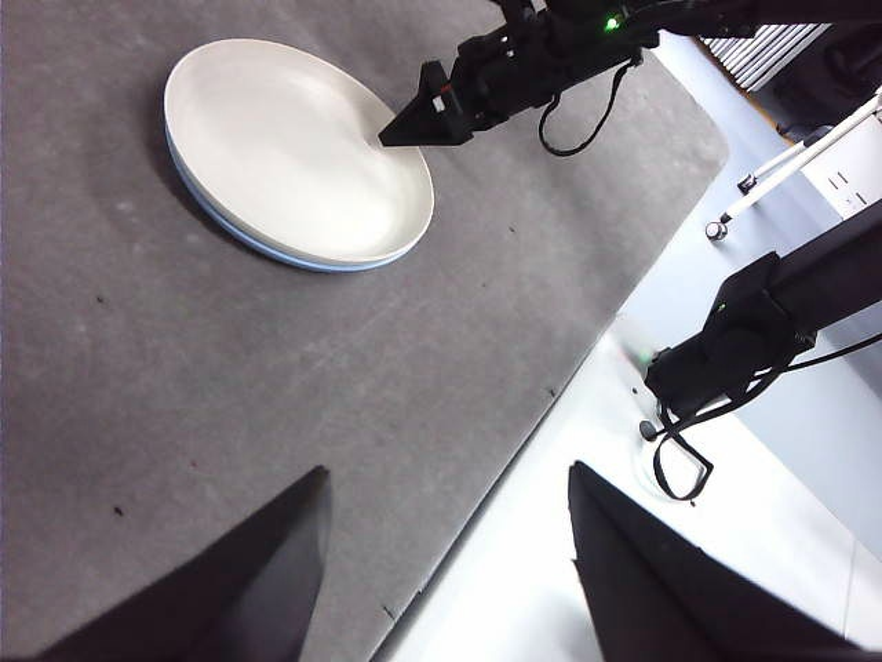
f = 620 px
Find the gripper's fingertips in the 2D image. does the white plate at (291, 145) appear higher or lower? higher
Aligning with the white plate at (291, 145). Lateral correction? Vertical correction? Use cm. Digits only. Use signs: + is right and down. (-12.5, -3.6)
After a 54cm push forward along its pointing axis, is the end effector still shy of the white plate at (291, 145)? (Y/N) N
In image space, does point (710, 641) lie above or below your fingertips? below
